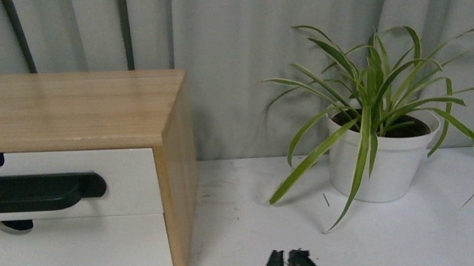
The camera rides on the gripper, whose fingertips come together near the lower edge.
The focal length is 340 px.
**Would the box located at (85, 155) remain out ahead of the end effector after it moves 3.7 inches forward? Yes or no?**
yes

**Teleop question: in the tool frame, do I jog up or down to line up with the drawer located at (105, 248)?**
To aim directly at the drawer located at (105, 248), the end effector must shift, in its own frame, down.

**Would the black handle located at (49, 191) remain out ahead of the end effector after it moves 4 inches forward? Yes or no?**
yes

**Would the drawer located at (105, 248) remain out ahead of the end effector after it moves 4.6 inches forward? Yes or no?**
yes

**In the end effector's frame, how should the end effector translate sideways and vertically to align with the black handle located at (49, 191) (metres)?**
Move 0.191 metres to the left and 0.097 metres down.

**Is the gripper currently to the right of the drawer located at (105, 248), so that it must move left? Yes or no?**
yes

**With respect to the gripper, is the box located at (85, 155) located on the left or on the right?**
Looks like left.

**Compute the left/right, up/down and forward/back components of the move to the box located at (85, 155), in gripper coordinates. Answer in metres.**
In the end effector's own frame, reaching the box located at (85, 155) takes a move of 0.160 metres to the left, 0.071 metres down and 0.216 metres forward.

